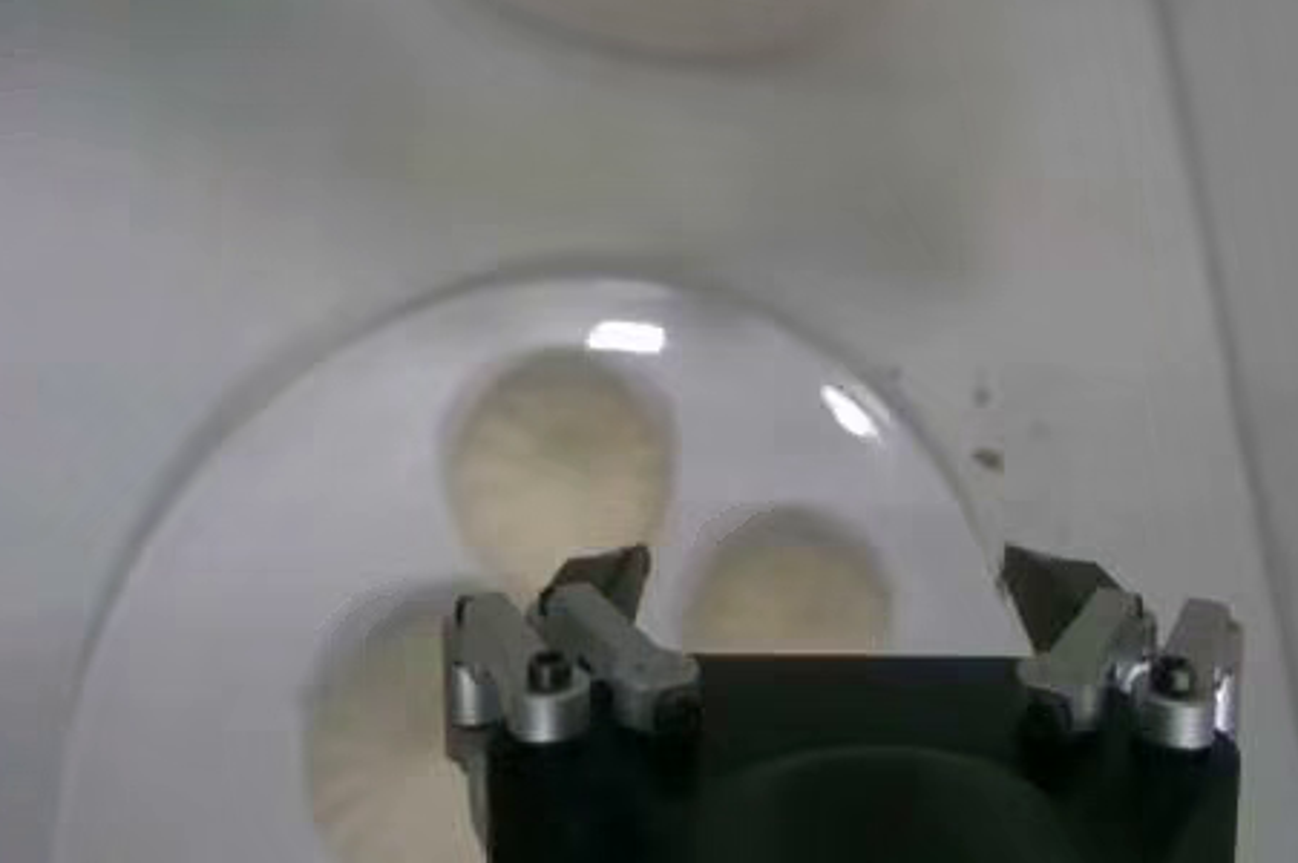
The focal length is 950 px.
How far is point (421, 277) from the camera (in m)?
0.35
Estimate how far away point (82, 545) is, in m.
0.31
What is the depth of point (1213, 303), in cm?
44.5
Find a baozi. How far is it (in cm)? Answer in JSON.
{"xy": [781, 582], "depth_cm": 36.1}
